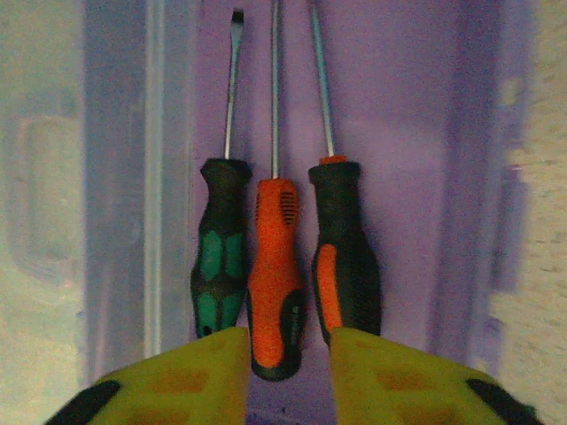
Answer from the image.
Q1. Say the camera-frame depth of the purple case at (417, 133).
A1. 16.7 centimeters.

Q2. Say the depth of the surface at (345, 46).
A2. 17.3 centimeters.

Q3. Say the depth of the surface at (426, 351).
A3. 17.3 centimeters.

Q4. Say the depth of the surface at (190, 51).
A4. 20.0 centimeters.

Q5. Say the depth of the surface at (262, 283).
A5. 16.8 centimeters.

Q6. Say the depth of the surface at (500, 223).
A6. 15.9 centimeters.

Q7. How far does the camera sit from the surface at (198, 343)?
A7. 7.9 centimeters.

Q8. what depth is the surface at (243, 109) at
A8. 19.3 centimeters.

